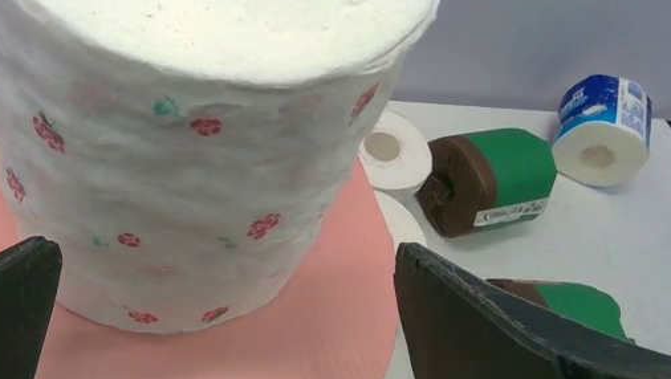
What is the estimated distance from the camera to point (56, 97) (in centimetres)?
10.1

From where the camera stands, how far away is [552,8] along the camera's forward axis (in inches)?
29.97

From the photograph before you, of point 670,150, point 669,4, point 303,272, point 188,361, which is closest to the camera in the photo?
point 188,361

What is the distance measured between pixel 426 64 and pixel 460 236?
0.240 metres

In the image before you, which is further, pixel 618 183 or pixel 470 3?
pixel 618 183

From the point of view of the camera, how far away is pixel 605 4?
2.539 feet

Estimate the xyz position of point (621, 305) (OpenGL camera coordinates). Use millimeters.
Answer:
(331, -137, -734)

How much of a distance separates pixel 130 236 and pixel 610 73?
2.921ft

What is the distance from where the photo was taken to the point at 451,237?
2.327ft

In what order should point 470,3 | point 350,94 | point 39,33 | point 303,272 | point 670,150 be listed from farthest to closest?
1. point 670,150
2. point 470,3
3. point 303,272
4. point 350,94
5. point 39,33

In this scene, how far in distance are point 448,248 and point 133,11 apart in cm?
64.4

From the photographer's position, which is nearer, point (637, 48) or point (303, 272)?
point (303, 272)

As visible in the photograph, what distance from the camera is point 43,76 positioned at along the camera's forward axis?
0.099 meters

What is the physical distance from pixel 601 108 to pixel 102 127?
0.785 metres

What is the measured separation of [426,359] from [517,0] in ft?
2.282

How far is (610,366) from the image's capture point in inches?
3.01

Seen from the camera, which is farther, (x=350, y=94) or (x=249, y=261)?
(x=249, y=261)

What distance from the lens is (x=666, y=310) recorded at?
0.749m

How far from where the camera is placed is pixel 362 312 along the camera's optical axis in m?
0.207

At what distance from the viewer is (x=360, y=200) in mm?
237

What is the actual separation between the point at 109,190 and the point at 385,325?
11.9cm

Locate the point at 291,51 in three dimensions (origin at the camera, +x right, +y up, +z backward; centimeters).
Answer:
(-0.8, 2.5, -10.2)

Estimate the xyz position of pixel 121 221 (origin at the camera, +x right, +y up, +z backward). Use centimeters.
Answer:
(-5.0, -0.8, -12.8)
